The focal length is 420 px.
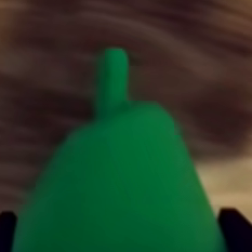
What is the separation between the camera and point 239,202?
0.183m

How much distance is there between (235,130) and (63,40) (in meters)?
0.078

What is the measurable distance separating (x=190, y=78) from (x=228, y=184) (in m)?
0.052

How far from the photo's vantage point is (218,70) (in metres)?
0.159

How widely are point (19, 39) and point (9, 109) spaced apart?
0.027 metres

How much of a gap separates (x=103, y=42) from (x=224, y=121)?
0.192 feet

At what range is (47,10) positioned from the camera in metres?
0.143

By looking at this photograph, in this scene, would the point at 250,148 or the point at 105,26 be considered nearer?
the point at 105,26

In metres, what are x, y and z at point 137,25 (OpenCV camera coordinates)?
(0.004, -0.036, 0.149)

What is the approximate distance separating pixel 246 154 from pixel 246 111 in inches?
0.76

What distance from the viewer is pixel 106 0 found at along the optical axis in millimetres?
144

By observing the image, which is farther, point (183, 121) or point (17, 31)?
point (183, 121)

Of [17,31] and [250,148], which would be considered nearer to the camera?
[17,31]

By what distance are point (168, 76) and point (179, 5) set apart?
28mm

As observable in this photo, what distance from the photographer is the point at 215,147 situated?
172 millimetres

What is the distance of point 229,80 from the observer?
0.528ft

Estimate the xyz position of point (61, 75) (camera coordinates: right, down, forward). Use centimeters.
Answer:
(-2.4, -1.9, 15.4)

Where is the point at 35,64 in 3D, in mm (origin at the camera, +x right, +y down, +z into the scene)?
(-33, -23, 151)

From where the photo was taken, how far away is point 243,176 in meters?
0.178

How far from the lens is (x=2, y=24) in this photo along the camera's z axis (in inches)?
5.62

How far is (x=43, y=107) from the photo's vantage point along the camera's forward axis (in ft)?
0.517
